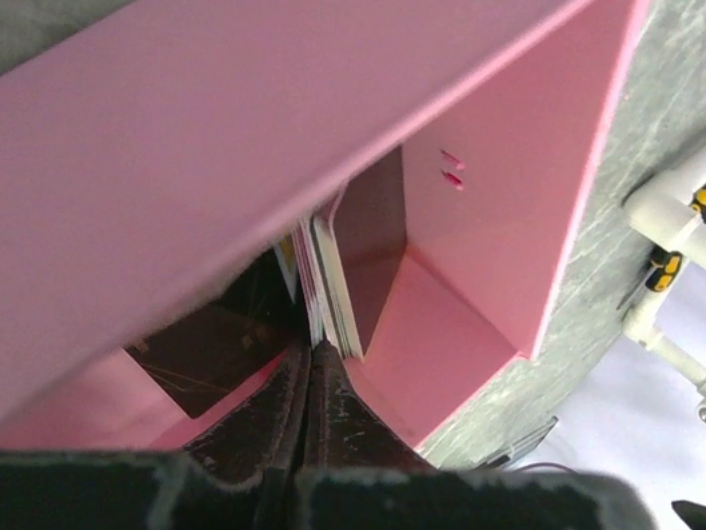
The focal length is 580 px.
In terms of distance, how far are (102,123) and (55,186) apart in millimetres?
14

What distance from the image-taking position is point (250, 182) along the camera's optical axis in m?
0.082

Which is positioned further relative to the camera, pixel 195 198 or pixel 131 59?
pixel 131 59

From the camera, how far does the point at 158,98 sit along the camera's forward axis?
97mm

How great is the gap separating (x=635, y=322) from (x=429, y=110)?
2.581 feet

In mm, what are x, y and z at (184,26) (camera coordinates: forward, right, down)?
(108, -31, -44)

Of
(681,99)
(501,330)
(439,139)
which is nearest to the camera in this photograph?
(439,139)

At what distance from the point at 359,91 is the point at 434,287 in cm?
15.3

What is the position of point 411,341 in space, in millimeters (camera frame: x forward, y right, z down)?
(224, 23, 30)

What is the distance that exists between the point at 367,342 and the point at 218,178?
15.2 centimetres

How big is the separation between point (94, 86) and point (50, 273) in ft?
0.133

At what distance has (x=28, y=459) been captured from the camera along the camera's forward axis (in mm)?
33

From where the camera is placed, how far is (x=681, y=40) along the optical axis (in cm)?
32.5

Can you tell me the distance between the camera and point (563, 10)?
9.4 cm

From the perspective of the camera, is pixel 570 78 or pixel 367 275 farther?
pixel 367 275

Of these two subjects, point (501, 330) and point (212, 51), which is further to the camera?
point (501, 330)

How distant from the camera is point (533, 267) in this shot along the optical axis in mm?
174

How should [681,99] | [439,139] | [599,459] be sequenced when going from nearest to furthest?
[439,139], [681,99], [599,459]

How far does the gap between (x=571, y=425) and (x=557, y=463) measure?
0.257 ft

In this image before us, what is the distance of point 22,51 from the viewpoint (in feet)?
0.366

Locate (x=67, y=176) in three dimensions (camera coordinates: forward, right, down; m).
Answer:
(0.088, -0.044, -0.014)

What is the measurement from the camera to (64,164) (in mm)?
90

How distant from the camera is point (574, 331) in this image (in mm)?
631
